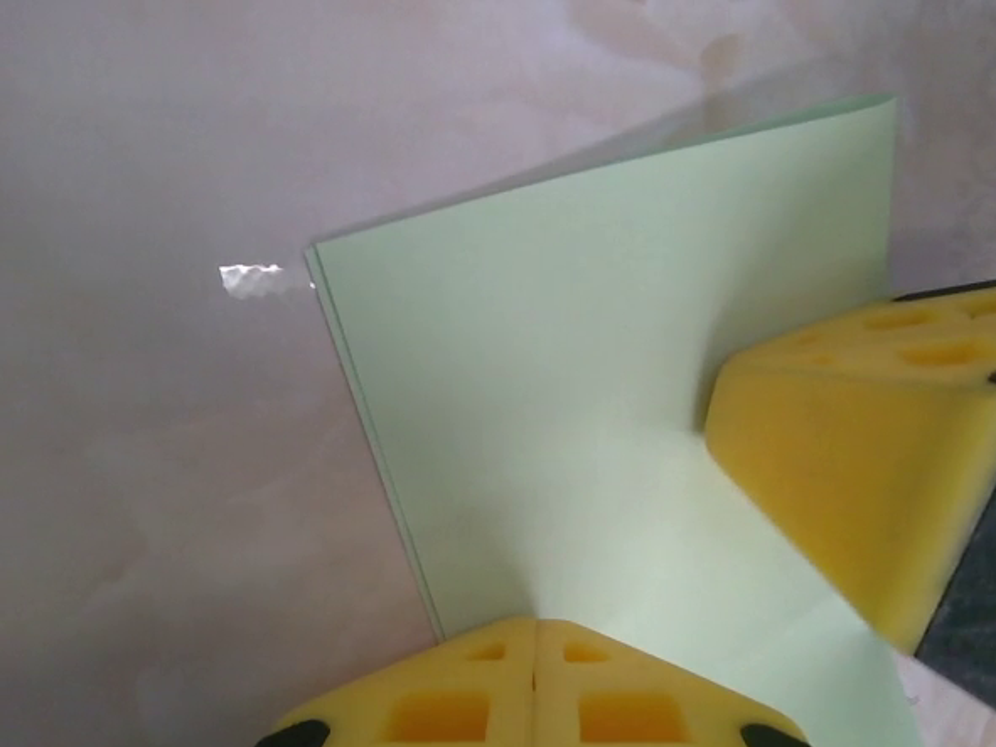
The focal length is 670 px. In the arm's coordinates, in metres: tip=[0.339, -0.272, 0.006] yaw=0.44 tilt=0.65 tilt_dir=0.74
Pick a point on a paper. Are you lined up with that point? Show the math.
Paper: pixel (533, 336)
Going straight down, the gripper lands at: (534, 652)
Gap right in the image ≈ -0.004 m
Gap up in the image ≈ 0.046 m
Image right, in the arm's axes = (cos(yaw), sin(yaw)) = (cos(0.44), sin(0.44)) = (0.905, 0.426)
Image up, in the arm's axes = (-sin(yaw), cos(yaw)) = (-0.426, 0.905)
Move = gap right · image right + gap up · image up = -0.004 · (0.905, 0.426) + 0.046 · (-0.426, 0.905) = (-0.023, 0.040) m
New position = tip + move = (0.339, -0.272) + (-0.023, 0.040) = (0.316, -0.232) m
Length of the move = √((-0.023)² + 0.040²) = 0.046 m
Lined up (within 0.02 m)? 0.046 ≥ 0.02, so no
